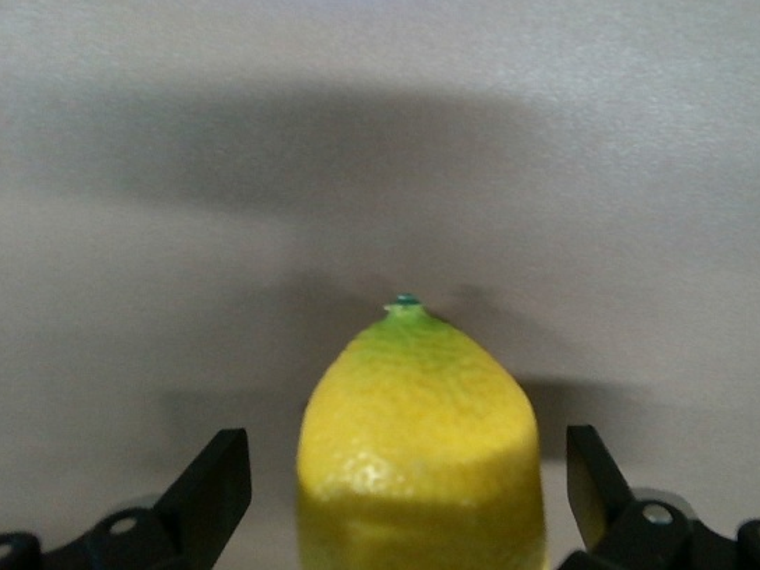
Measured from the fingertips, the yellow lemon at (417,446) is 0.054 meters away.
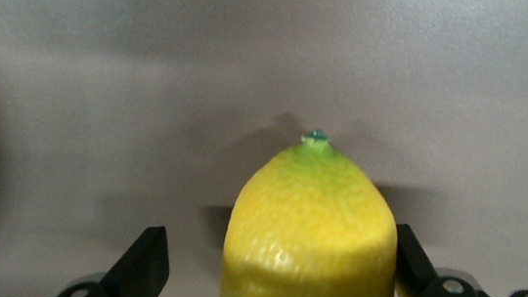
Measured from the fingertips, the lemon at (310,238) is 0.060 meters away.
